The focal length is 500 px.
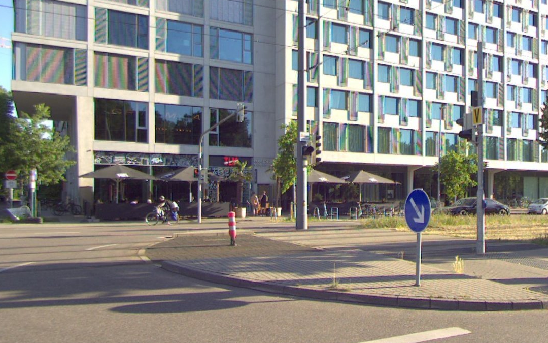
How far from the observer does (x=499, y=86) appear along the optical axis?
172ft

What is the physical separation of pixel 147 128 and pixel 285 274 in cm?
3332

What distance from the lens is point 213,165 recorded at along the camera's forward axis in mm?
41272

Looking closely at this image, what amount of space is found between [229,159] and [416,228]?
1393 inches

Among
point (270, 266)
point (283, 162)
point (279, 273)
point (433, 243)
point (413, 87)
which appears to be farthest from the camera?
point (413, 87)

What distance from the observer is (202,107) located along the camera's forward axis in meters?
40.8

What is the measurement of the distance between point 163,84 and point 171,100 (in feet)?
4.26

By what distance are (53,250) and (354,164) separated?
123 ft

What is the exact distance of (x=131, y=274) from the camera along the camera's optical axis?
8.18 m

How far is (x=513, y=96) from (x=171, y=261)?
53.7 metres

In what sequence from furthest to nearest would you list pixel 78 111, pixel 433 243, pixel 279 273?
pixel 78 111
pixel 433 243
pixel 279 273

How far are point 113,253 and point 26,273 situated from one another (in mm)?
2604

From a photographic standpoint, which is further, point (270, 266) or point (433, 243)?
point (433, 243)

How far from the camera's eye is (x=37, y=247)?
1201cm

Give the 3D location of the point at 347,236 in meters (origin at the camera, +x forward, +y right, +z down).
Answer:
(14.17, 2.13, 1.78)

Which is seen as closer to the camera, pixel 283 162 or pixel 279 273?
pixel 279 273

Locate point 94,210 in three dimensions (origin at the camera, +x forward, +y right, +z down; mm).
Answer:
(31738, -10905, 2289)

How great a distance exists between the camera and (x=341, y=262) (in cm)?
824

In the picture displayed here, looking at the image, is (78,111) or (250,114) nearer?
(78,111)

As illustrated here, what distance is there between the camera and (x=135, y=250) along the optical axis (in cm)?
1129

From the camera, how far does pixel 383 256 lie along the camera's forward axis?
29.8 feet

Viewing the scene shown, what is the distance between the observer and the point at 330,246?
11.7 metres

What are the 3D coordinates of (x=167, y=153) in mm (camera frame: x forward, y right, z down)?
(39673, -8156, -1325)
